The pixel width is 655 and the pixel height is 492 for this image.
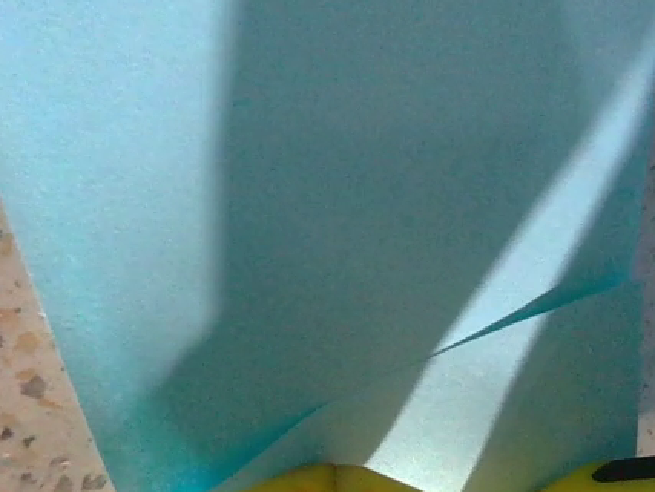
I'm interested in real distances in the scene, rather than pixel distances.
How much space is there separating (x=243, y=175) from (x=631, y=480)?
0.288 feet

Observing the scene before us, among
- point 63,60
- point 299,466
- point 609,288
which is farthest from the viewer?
point 609,288

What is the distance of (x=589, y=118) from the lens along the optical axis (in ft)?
0.344

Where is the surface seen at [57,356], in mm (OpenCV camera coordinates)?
(-31, 13, 68)

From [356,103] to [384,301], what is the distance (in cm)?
2.9

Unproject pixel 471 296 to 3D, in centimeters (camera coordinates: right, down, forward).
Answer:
(2.4, 0.8, 9.7)

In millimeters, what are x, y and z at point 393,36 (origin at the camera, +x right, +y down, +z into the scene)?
(9, -28, 81)

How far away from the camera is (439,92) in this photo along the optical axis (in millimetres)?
86

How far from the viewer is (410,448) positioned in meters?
0.096

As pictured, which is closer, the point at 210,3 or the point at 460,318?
the point at 210,3

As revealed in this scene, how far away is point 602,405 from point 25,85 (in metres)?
0.117

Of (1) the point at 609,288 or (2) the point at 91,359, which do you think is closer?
(2) the point at 91,359

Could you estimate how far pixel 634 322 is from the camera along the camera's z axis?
0.127 meters

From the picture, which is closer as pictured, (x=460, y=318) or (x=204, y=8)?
(x=204, y=8)

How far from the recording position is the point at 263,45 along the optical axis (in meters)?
0.072

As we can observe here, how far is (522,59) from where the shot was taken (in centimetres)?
9.3

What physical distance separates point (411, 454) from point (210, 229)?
0.052 m

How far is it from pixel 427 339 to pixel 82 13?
0.212 ft

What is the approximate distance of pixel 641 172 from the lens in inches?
4.69

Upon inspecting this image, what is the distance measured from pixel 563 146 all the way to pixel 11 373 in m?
0.089

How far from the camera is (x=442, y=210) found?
0.091 meters

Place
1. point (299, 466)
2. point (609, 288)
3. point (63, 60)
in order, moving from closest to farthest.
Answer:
point (63, 60) → point (299, 466) → point (609, 288)

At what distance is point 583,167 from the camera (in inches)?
4.17
